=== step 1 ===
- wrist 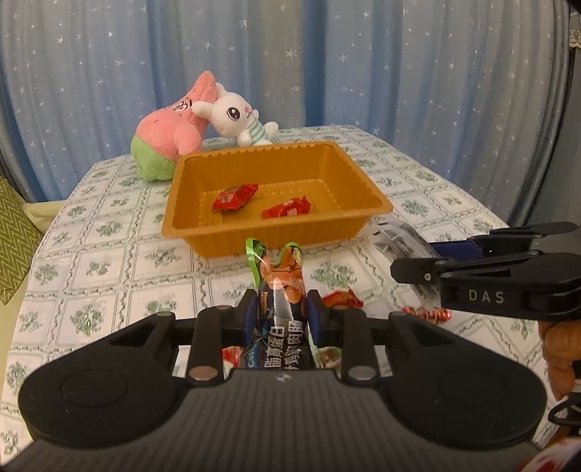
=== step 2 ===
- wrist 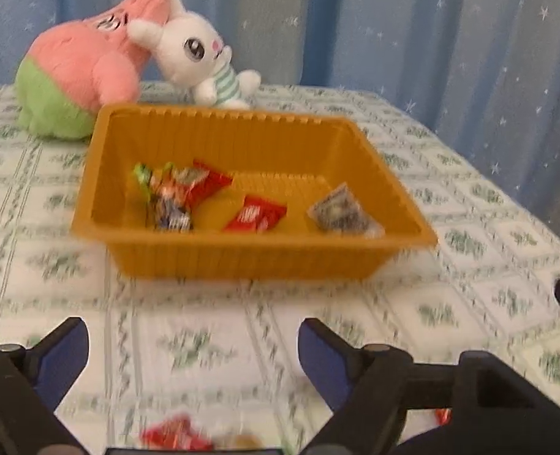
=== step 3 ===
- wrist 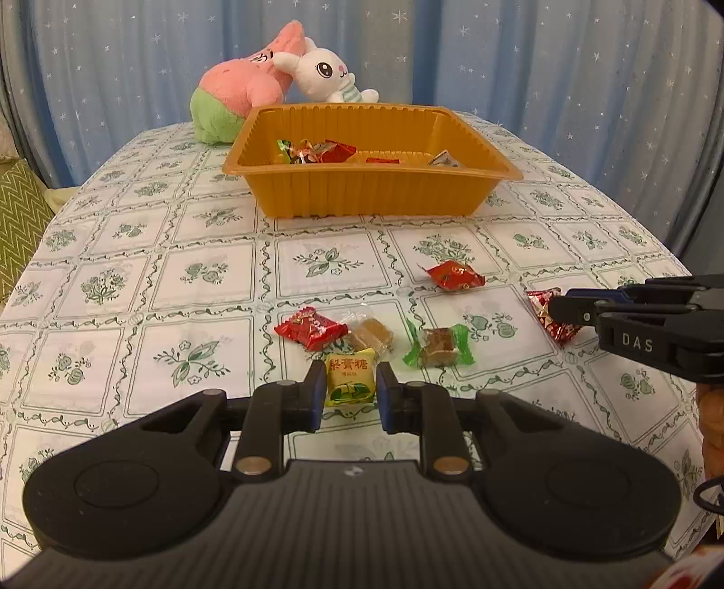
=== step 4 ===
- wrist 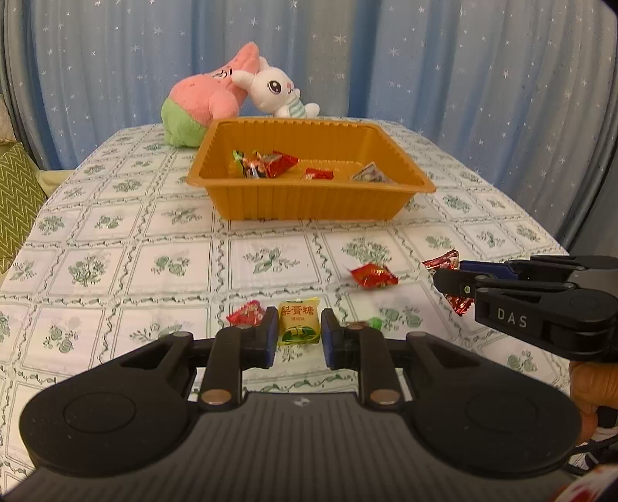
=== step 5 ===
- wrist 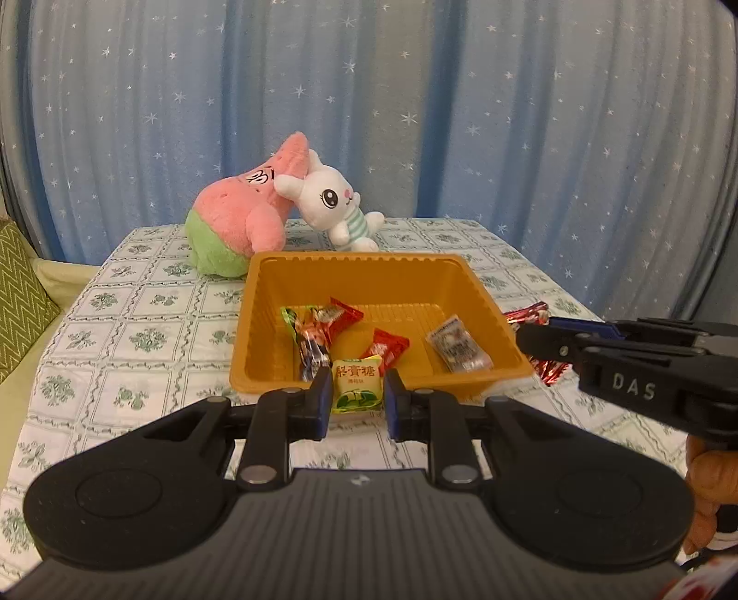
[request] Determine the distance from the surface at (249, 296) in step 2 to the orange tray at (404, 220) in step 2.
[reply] Straight line: 14.3 cm.
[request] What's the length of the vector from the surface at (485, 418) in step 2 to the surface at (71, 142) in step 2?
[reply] About 51.6 cm, straight-line.
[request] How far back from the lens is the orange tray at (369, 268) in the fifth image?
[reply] Roughly 42.4 cm.
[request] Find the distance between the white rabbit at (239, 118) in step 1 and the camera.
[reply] The depth is 49.8 cm.
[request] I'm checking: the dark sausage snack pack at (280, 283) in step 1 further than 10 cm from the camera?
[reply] Yes
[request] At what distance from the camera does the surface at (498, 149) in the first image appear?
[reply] The camera is 87.7 cm from the surface at (498, 149) in the first image.
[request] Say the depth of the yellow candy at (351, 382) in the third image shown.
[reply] It's about 13.9 cm away.
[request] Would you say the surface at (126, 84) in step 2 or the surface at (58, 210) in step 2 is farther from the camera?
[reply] The surface at (126, 84) in step 2 is the more distant one.
